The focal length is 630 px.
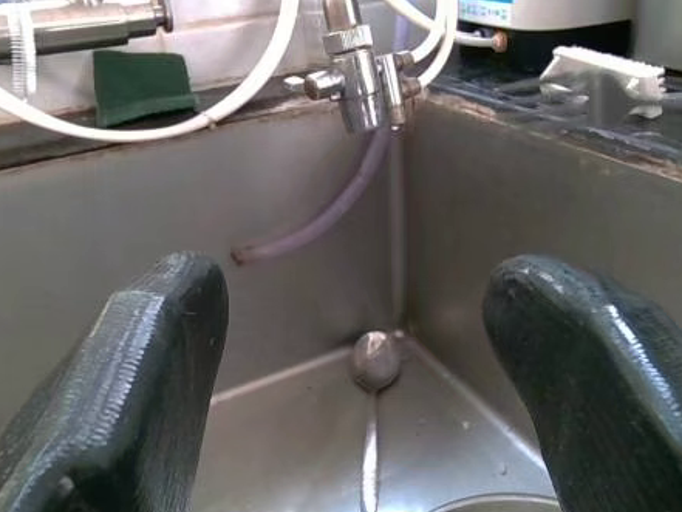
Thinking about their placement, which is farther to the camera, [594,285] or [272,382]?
[272,382]

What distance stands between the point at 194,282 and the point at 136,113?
1.060 ft

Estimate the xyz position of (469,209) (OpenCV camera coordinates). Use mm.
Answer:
(83, -32, 410)

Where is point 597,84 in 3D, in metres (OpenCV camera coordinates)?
(0.141, -0.095, 0.342)

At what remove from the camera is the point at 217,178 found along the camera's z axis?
0.41 meters

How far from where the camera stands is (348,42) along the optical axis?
0.975ft

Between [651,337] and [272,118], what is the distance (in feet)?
1.20

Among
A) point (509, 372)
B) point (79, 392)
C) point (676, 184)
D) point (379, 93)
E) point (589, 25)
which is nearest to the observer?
point (79, 392)

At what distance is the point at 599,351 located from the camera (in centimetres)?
7.3

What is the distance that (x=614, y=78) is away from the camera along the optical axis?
329 mm

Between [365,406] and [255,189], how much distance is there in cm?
18.5

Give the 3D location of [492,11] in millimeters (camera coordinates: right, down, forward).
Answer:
(106, -172, 431)

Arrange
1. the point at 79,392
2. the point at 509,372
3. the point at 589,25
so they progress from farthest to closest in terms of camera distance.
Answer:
the point at 589,25, the point at 509,372, the point at 79,392

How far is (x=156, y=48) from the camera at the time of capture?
42.2 cm

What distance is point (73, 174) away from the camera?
366 mm

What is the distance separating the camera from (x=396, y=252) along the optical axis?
50.0cm

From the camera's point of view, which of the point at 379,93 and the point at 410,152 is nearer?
the point at 379,93

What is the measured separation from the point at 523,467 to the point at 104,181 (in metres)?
0.33

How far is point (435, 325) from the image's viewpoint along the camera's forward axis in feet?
1.61

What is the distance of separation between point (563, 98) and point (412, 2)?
17.1 cm

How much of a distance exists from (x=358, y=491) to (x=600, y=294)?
14.54 inches

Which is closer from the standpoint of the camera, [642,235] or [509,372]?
[509,372]

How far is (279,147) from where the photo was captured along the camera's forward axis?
16.65 inches
